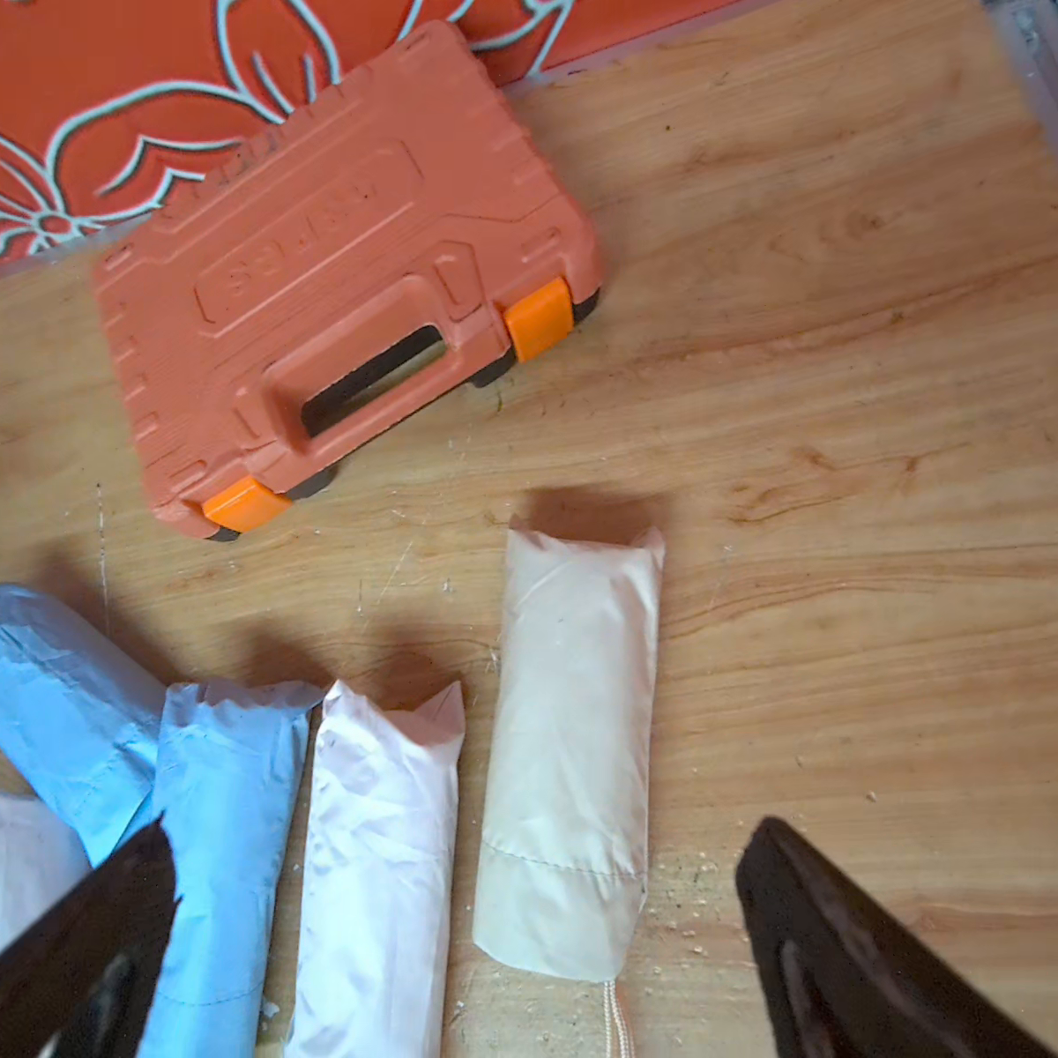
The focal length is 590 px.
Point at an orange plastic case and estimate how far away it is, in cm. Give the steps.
Location: (385, 226)
Endpoints: (130, 416), (537, 153)
Span in pixels = √((537 − 130)² + (416 − 153)²) = 485 px
Actual span ≈ 25.7 cm
Distance = focal length × actual span / span in pixels = 590 × 25.7 / 485 = 31.3 cm
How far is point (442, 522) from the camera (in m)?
0.328
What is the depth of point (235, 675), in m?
0.339
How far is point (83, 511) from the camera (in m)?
0.397
